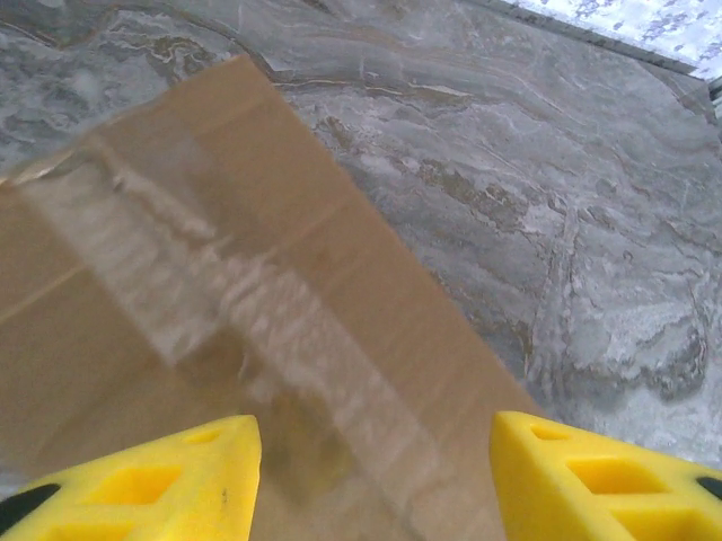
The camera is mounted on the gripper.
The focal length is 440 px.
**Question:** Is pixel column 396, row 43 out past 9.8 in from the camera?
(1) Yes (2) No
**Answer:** 1

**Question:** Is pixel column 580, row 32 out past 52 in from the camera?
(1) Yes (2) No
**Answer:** 2

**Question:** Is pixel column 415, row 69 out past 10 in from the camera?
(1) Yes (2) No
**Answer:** 1

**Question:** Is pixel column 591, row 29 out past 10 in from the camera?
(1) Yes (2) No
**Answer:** 1

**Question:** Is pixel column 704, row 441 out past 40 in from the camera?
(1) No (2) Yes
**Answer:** 1

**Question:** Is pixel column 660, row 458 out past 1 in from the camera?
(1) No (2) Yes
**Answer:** 2

